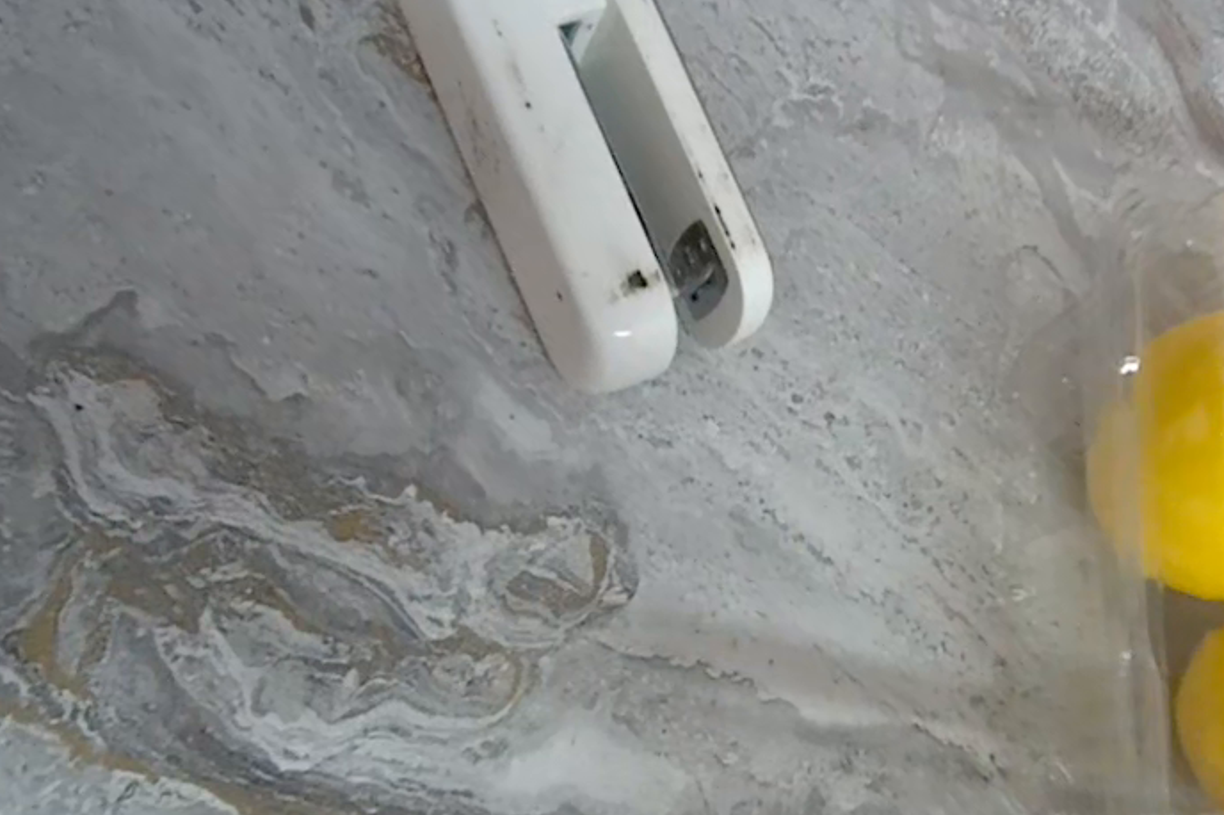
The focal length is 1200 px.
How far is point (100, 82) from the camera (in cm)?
21.2
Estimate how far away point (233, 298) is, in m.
0.21
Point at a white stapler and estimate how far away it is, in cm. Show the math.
Pixel: (579, 120)
Opposite edges: (451, 129), (668, 35)
Size in the image = √((668 - 451)² + (129 - 35)²) = 236 px
True size ≈ 4.4 cm
Depth = focal length · true size / size in the image = 1200 · 4.4 / 236 = 22.4 cm
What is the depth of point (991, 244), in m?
0.28
